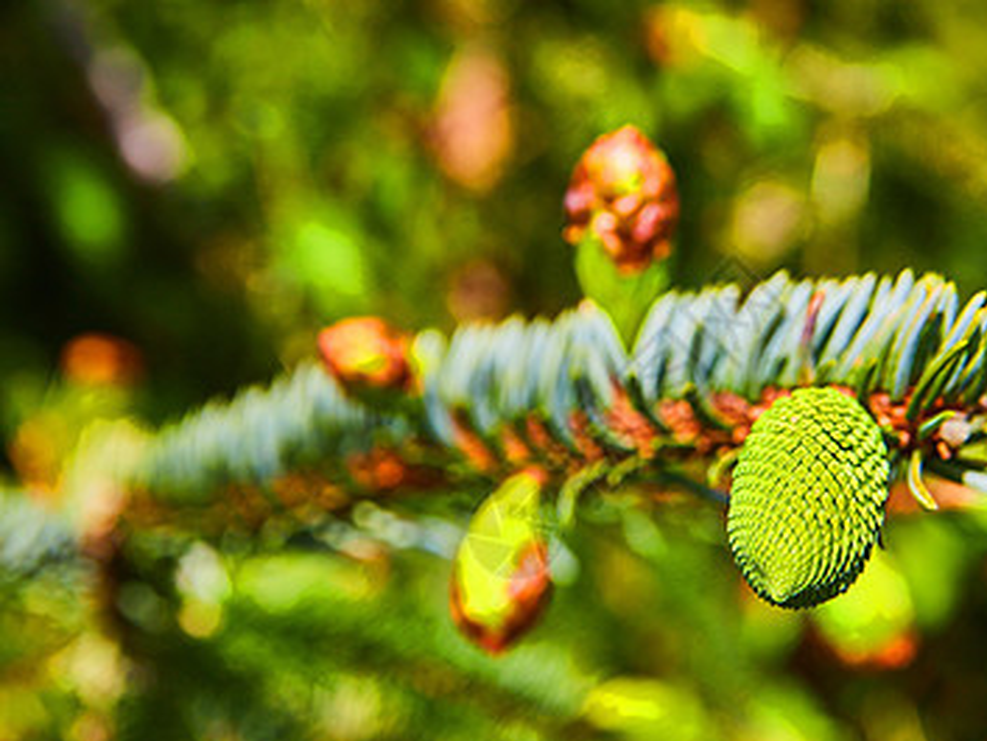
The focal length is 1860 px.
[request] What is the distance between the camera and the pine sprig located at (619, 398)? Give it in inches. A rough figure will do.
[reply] 9 inches
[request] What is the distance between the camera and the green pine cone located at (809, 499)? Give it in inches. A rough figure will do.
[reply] 8 inches
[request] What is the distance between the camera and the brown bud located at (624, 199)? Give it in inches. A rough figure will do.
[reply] 10 inches
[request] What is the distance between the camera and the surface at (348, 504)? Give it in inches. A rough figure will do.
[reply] 11 inches
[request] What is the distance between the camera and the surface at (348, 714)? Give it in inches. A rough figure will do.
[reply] 13 inches
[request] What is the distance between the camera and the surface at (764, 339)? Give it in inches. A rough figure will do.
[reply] 9 inches
